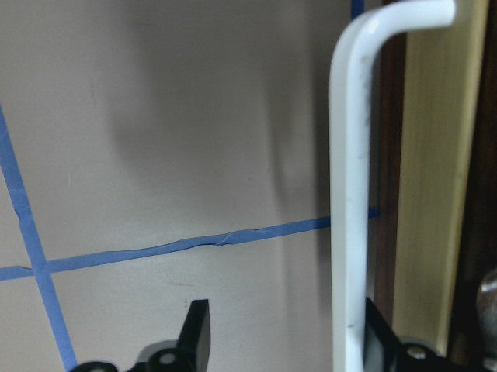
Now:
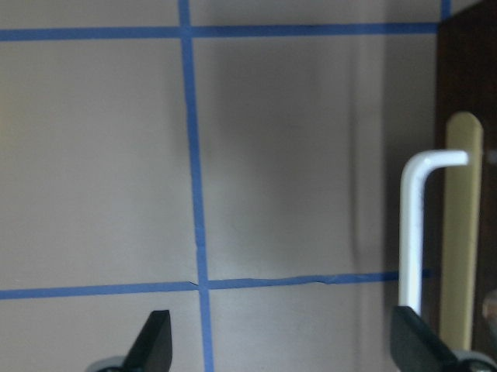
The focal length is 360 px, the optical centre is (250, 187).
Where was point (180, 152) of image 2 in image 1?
out of view
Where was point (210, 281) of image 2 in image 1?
[50, 262]
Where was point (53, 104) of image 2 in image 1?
out of view
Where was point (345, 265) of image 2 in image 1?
[240, 220]
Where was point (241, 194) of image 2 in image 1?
[73, 132]
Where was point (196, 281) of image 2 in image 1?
[28, 264]
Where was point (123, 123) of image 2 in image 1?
out of view
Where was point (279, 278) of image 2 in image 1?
[152, 246]
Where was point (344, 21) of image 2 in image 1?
out of view
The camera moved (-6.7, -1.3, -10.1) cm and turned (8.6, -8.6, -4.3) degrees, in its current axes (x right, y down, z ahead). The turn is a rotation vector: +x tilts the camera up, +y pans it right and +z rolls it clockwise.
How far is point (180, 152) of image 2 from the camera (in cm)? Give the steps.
In image 1: out of view, so can't triangulate
Depth ~ 33.9 cm
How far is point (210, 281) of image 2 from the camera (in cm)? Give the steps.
In image 1: (50, 262)
Lens distortion: small
Without the rotation = (50, 262) rotated by (-8.6, 8.6, 4.3) degrees = (103, 300)
Disparity in x = 103 - 210 = -107 px
Pixels from centre = 103 - 250 = -147 px
Depth = (focal length * move right - pixels from centre * move ahead) / disparity = (360 * (-6.7) - (-147) * (-10.1)) / (-107) = (-2412 - 1484.7) / (-107) = -3896.7 / (-107) = 36.4 cm
